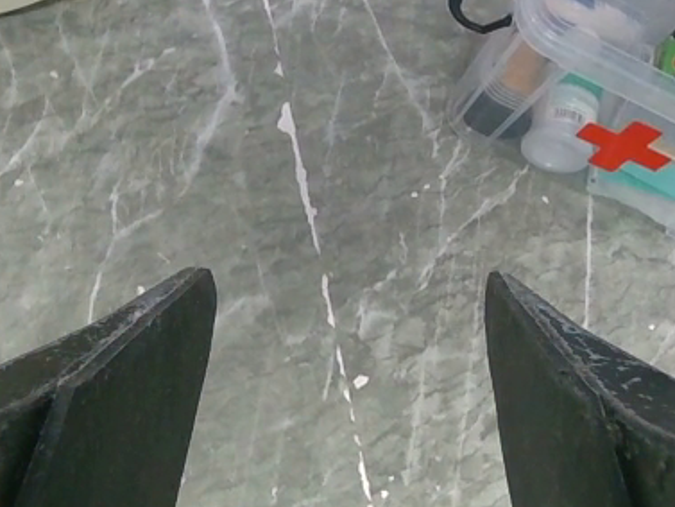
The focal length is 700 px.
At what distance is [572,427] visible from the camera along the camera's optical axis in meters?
0.094

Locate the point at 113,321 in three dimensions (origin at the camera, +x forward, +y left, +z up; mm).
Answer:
(119, 37, -11)

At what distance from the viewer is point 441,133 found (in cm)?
45.9

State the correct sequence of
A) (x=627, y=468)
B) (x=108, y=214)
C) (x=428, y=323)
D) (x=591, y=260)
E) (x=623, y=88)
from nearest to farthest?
(x=627, y=468), (x=623, y=88), (x=108, y=214), (x=428, y=323), (x=591, y=260)

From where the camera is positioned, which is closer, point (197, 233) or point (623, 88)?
point (623, 88)

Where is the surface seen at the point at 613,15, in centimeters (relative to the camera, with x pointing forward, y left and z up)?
(36.0, -14.8, 12.8)

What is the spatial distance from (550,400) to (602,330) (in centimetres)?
36.6

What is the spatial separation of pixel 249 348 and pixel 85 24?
0.220 meters

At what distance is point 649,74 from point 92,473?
1.146 feet

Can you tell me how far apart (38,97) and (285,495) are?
259mm

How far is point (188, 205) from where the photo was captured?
0.405 meters

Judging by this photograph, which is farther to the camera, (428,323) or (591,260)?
(591,260)

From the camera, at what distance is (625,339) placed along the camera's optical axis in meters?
0.445

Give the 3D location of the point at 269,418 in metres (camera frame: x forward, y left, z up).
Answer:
(0.380, 0.035, -0.087)

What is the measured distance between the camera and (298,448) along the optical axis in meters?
0.378

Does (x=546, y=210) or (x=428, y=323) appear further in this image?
(x=546, y=210)

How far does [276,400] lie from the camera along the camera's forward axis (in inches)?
15.10

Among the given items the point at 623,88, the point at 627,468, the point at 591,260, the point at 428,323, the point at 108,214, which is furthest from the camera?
the point at 591,260

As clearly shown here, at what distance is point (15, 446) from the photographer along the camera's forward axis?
0.077 metres

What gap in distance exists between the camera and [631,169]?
1.411ft

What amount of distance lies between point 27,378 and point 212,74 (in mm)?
366

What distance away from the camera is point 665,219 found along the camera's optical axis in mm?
476

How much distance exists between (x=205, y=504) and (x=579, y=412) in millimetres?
305
